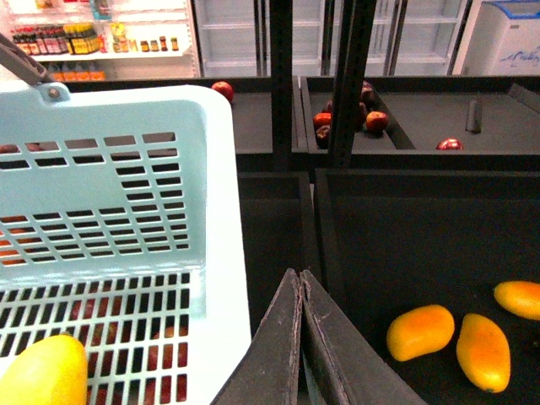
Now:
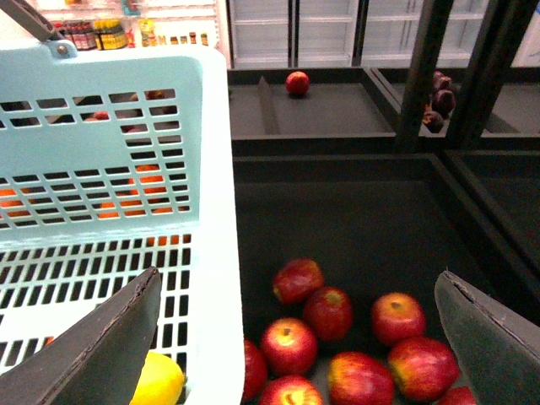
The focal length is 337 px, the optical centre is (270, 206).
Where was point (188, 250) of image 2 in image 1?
[187, 291]
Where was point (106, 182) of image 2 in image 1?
[100, 222]
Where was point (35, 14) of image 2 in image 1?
[24, 56]
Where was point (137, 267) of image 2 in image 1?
[133, 311]
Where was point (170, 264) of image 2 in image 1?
[168, 307]
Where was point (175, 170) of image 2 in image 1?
[173, 211]
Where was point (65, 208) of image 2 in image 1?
[56, 247]
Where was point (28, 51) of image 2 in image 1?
[16, 94]
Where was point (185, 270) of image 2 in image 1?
[183, 314]
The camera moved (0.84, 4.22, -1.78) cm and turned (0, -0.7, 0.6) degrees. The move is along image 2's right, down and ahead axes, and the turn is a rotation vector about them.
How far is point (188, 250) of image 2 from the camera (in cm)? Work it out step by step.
In image 1: (187, 291)
Lens distortion: small
With the camera's turn undone = (187, 291) rotated by (0, 0.7, -0.6) degrees = (192, 292)
Disparity in y = 292 − 250 = 42 px
Pixels from centre = 292 − 206 = 86 px
Depth = (focal length × move down − pixels from centre × move ahead) ÷ disparity = (337 × 4.22 − 86 × (-1.78)) ÷ 42 = (1422.14 − (-153.08)) ÷ 42 = 1575.22 ÷ 42 = 37.5 cm
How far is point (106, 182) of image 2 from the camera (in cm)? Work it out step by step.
In image 1: (100, 222)
Lens distortion: small
With the camera's turn undone = (100, 222) rotated by (0, 0.7, -0.6) degrees = (105, 224)
Disparity in y = 224 − 182 = 42 px
Pixels from centre = 224 − 206 = 18 px
Depth = (focal length × move down − pixels from centre × move ahead) ÷ disparity = (337 × 4.22 − 18 × (-1.78)) ÷ 42 = (1422.14 − (-32.04)) ÷ 42 = 1454.18 ÷ 42 = 34.6 cm
